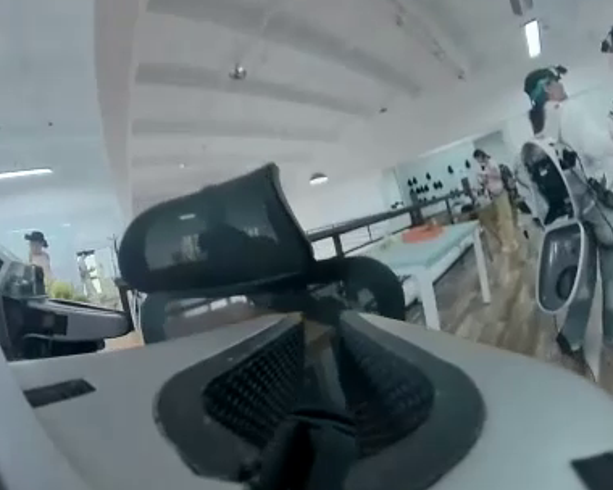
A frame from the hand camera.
[request] Is distance camera to point [371, 265] smaller than 0.19 m? Yes or no?
[reply] no
[request] Report the depth difference of point [510, 242] with respect to point [473, 290]. Tell me briefly.
[reply] By about 0.70 m.
[request] Is it more than 1.2 m from the camera to point [189, 15]? Yes or no?
[reply] yes
[request] Along the camera's viewing axis, how much farther is point [491, 10] than point [339, 297]? Tell me briefly.
[reply] Around 1.58 m deeper.
[request] Next, the distance between point [189, 15] and point [428, 42]. Tell me briefly.
[reply] About 3.56 m, straight-line.
